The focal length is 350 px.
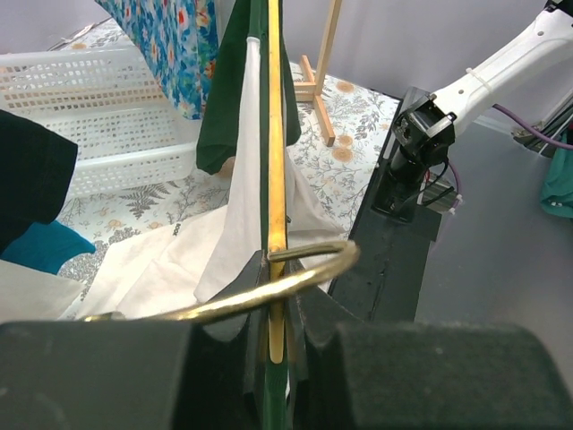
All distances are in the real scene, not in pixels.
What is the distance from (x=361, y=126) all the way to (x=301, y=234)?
31.6cm

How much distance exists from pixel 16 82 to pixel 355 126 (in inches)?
23.61

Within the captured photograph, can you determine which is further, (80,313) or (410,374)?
(80,313)

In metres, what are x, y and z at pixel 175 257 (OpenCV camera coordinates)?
(-0.145, 0.055, 0.492)

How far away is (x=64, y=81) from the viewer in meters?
0.592

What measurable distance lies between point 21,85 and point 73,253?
374mm

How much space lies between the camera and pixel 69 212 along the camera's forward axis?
0.515 meters

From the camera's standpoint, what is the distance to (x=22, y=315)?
32.9 centimetres

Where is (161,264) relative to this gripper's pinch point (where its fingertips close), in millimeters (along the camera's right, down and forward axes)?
(-161, 46, 334)

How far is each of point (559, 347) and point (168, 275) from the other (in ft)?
1.803

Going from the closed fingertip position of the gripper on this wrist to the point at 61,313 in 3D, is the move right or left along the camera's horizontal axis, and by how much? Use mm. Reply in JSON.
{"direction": "left", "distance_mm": 231}

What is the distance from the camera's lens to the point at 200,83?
0.443 m

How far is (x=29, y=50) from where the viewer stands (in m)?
0.722

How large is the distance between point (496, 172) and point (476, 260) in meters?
0.228

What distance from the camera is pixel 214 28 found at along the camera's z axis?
399 mm

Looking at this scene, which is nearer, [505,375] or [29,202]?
[505,375]

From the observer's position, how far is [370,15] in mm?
722

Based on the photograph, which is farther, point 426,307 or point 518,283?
point 518,283

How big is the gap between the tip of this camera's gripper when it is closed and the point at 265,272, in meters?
0.028

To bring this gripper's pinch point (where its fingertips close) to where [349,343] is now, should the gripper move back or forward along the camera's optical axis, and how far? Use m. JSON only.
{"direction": "back", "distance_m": 0.111}

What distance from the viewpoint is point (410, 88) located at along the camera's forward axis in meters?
0.804

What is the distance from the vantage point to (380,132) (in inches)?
27.78

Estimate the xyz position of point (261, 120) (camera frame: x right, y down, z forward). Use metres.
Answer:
(-0.010, -0.053, 0.190)

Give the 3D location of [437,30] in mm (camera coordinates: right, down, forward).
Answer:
(318, -377, 698)

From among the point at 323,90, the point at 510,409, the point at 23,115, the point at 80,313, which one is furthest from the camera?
the point at 323,90

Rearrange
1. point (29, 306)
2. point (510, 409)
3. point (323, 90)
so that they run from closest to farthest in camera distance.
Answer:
point (510, 409) < point (29, 306) < point (323, 90)

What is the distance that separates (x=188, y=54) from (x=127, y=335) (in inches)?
17.47
